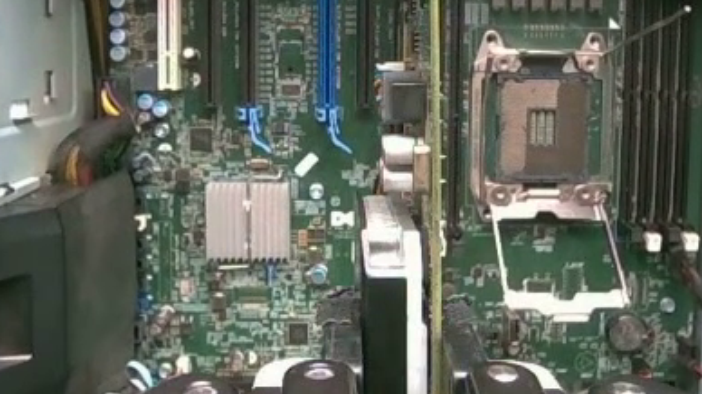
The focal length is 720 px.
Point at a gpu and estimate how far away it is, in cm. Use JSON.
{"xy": [395, 297], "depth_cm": 12.5}
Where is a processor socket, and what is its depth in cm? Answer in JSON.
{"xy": [538, 127], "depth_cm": 38.3}
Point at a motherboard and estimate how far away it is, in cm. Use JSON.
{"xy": [248, 134], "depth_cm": 38.0}
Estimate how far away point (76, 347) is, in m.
0.28
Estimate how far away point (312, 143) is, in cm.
38.2
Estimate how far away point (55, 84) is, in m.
0.33
